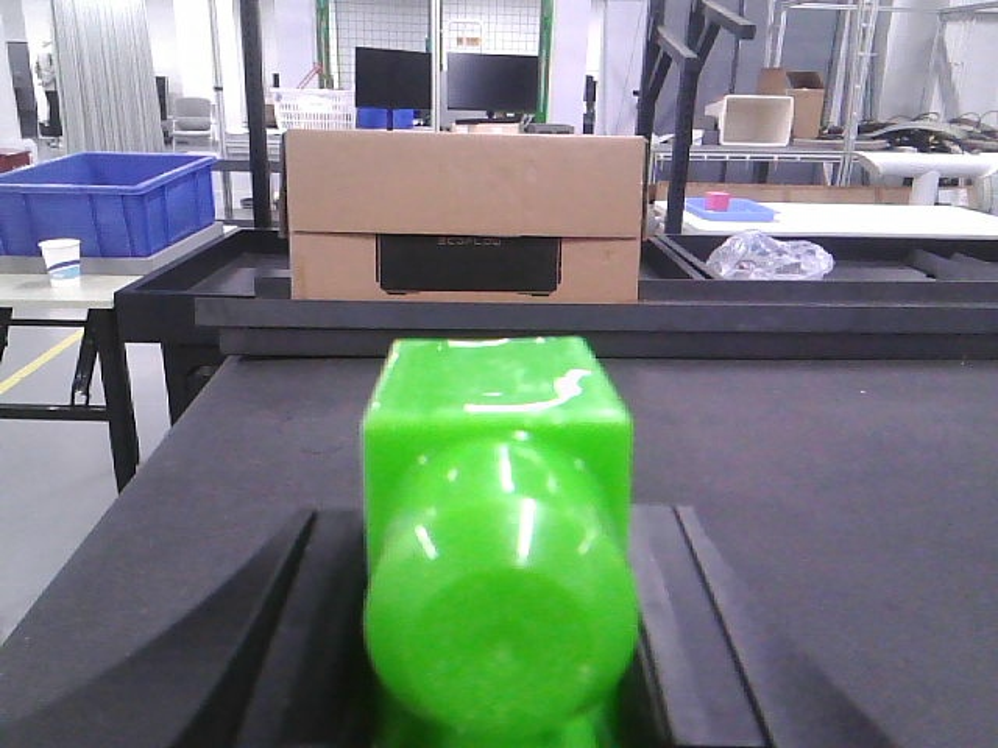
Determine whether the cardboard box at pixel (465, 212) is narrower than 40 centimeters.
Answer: Yep.
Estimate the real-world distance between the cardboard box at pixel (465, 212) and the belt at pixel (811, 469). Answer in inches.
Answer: Close to 19.2 inches.
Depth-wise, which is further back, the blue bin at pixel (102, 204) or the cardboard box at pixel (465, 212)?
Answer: Probably the blue bin.
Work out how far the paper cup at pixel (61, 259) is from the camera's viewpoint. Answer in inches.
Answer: 52.8 inches from the camera.
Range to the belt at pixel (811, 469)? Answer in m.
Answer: The belt at pixel (811, 469) sits about 0.735 meters away.
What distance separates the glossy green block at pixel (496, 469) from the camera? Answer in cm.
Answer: Roughly 8.3 centimeters from the viewpoint.
